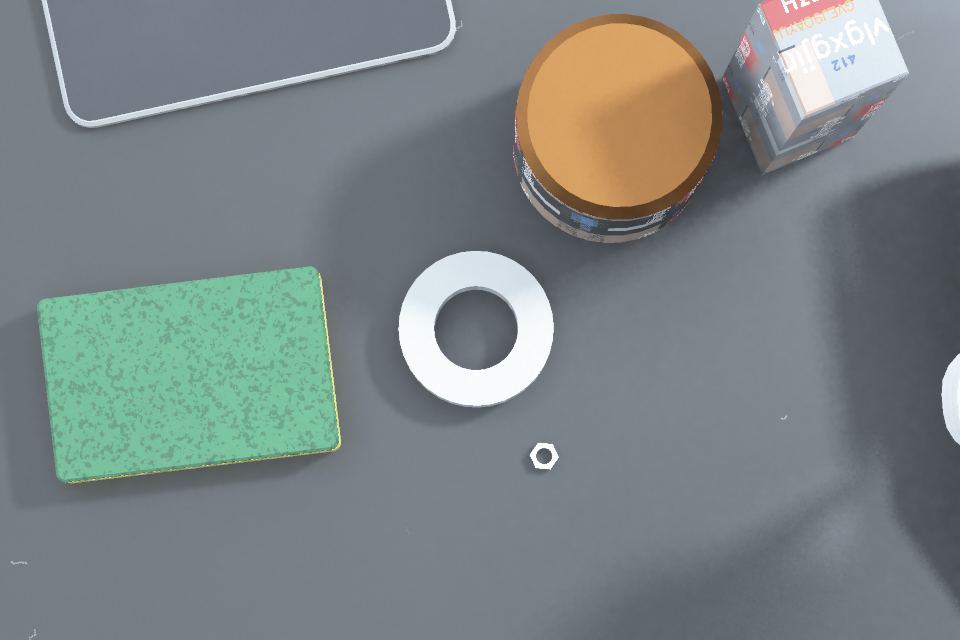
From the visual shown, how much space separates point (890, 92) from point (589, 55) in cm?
11.1

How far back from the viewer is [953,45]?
1.457 metres

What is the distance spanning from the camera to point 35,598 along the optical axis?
4.736 feet

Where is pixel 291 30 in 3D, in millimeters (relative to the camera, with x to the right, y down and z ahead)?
(-72, -111, 1449)

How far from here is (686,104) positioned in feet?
4.413

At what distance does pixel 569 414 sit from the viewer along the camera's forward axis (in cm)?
144.8

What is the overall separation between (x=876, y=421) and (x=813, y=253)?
69 millimetres

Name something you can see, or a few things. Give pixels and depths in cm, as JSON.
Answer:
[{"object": "sponge", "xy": [188, 375], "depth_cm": 142.4}]

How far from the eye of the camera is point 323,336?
4.676 ft

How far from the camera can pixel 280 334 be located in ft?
4.676

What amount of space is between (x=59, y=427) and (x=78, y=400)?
0.041 feet

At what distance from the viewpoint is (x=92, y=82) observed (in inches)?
57.01

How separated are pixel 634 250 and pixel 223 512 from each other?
7.38 inches

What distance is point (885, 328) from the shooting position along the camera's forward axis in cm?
145.0

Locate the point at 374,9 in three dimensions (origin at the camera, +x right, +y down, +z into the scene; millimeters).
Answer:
(-41, -119, 1450)
